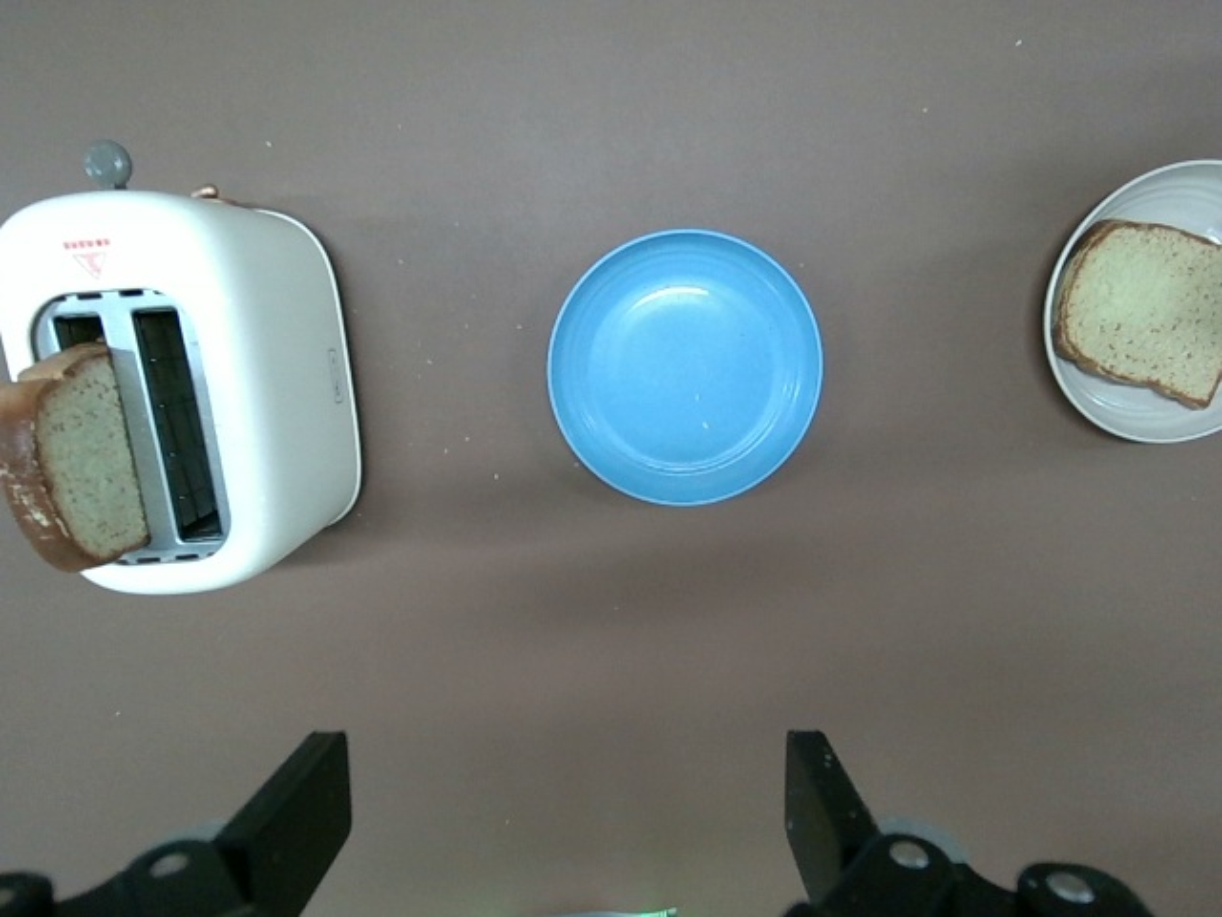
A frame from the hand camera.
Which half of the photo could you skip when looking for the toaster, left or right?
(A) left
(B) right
(B) right
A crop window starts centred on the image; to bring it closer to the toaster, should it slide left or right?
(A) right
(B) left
(B) left
